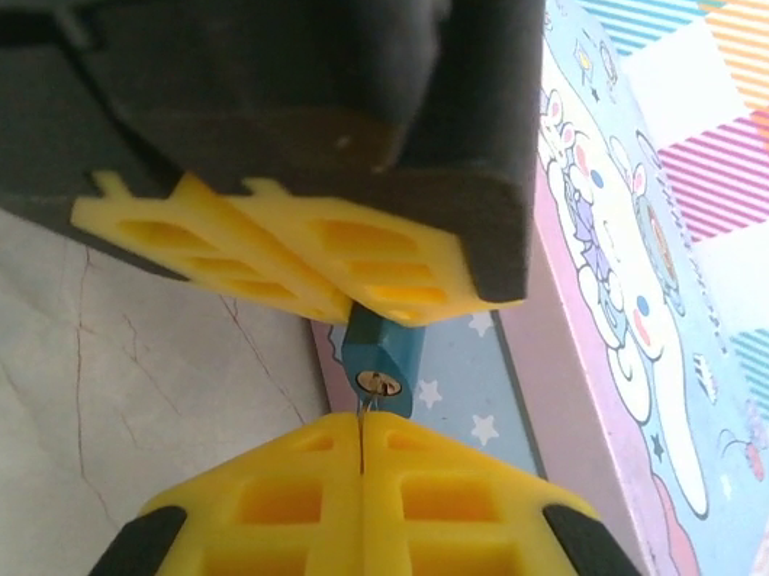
Q: left/right + up/down from the gripper axis to the padlock
I need it in cm.
A: Right by 0.3cm, up by 1.5cm.
Q: Estimate the distance between the camera and the padlock.
A) 14.9cm
B) 9.2cm
A: B
